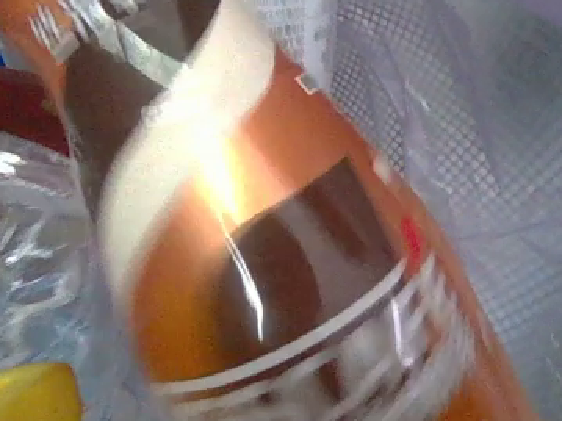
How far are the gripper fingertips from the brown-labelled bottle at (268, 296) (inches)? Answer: roughly 1.1 in
